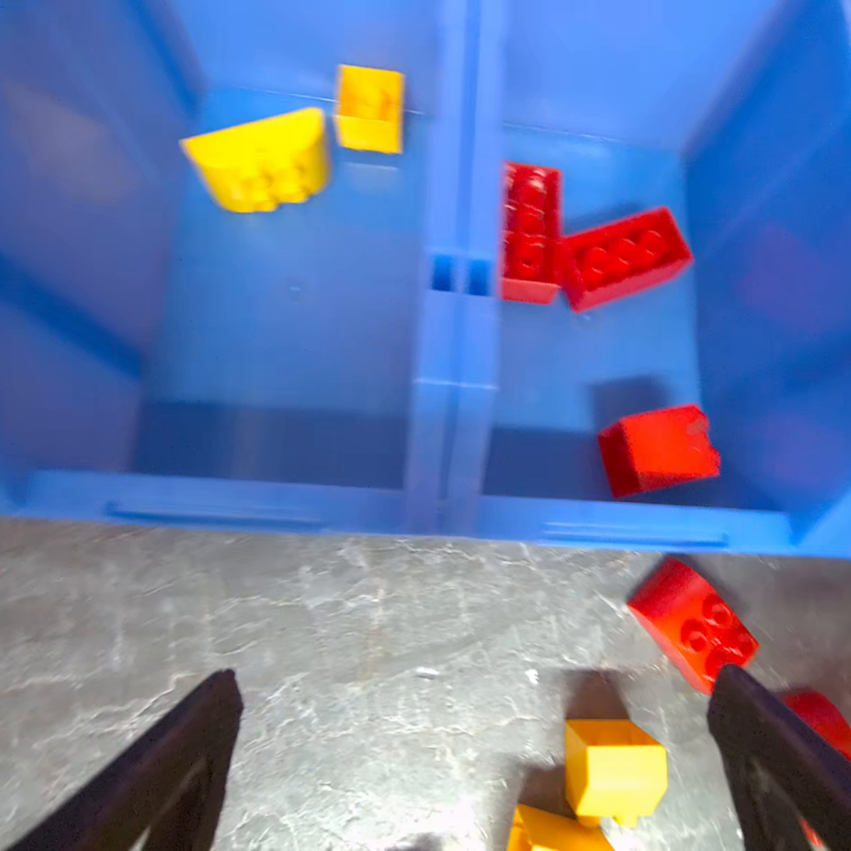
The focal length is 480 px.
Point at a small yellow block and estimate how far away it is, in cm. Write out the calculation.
Position in the image: (369, 113)
Edge pixels: (336, 105), (402, 113)
Size in the image = sqrt((402 - 336)**2 + (113 - 105)**2) = 66 px
Physical size ~ 3.4 cm
Distance from the camera = focal length * physical size / size in the image = 480 * 3.4 / 66 = 24.7 cm
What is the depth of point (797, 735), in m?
0.07
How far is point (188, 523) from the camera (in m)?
0.18
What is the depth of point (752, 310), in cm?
22.1
